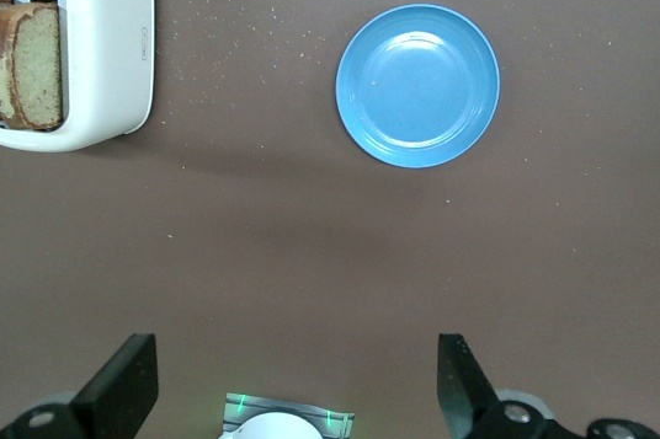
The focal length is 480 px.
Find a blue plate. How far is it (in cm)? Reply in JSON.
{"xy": [419, 75], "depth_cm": 59.0}
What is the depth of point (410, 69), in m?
0.588
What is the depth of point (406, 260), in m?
0.658
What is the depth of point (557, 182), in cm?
62.8
